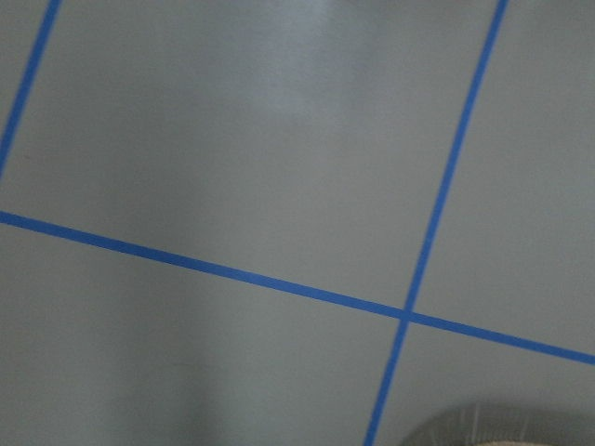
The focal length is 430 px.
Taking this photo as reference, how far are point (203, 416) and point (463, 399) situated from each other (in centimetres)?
26.0

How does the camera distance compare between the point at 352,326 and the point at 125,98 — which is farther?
the point at 352,326

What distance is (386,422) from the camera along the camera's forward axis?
16.74 inches

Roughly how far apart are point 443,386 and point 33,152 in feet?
1.459

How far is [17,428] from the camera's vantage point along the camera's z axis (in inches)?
14.84

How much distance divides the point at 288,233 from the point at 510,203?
23.1 centimetres

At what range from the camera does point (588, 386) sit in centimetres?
45.7

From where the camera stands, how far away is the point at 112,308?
38.6 centimetres

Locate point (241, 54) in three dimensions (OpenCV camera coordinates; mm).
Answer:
(-52, -155, 397)

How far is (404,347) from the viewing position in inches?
16.78

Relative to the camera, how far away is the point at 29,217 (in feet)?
1.229

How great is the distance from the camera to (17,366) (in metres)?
0.376

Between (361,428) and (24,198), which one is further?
(361,428)

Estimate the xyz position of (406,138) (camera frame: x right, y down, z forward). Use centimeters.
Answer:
(10.7, -8.1, 42.1)

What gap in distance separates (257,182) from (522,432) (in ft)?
1.242

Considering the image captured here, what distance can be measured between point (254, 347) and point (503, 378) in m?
0.260

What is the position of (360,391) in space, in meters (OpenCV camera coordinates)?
(0.061, 0.167, 0.421)

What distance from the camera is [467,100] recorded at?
0.429 metres

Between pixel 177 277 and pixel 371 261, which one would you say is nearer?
pixel 177 277

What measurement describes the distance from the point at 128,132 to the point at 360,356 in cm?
30.2

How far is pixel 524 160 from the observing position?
17.31 inches
